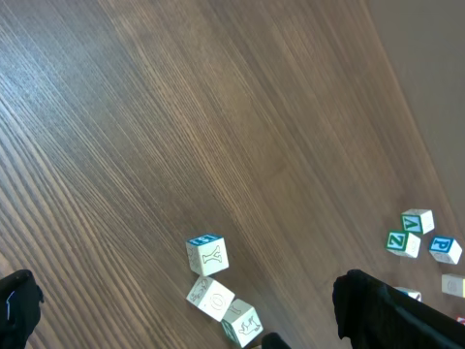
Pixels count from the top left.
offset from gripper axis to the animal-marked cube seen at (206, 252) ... 0.02 meters to the right, then 0.12 meters down.
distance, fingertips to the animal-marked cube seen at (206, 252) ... 0.21 meters.
